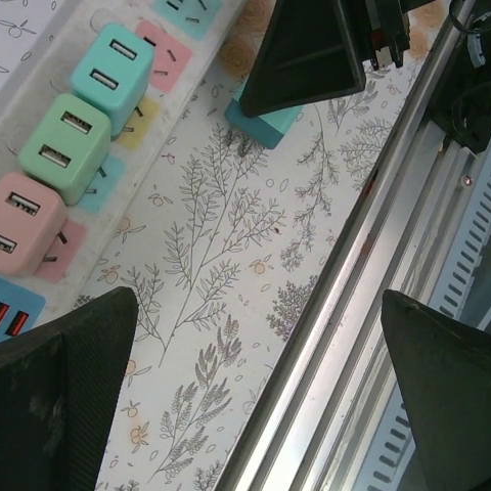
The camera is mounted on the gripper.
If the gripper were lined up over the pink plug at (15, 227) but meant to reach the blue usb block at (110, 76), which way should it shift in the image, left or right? right
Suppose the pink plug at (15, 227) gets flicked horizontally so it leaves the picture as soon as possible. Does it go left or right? left
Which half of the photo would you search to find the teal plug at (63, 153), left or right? left
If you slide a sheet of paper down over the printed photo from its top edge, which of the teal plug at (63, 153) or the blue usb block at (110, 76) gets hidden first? the blue usb block
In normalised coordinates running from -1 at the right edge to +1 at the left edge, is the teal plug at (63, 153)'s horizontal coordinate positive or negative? positive
